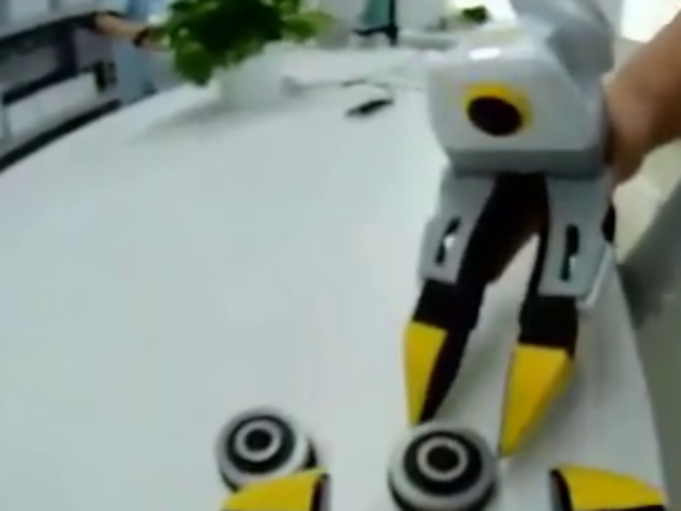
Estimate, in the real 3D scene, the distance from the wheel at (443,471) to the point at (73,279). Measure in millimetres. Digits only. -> 339
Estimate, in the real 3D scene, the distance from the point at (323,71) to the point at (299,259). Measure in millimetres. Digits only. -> 990
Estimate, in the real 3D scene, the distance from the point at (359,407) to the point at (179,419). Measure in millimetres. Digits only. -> 94
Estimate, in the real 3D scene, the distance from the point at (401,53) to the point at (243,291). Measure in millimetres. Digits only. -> 1459
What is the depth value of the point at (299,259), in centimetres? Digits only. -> 31.4
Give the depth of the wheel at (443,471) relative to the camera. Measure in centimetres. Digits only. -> 14.2
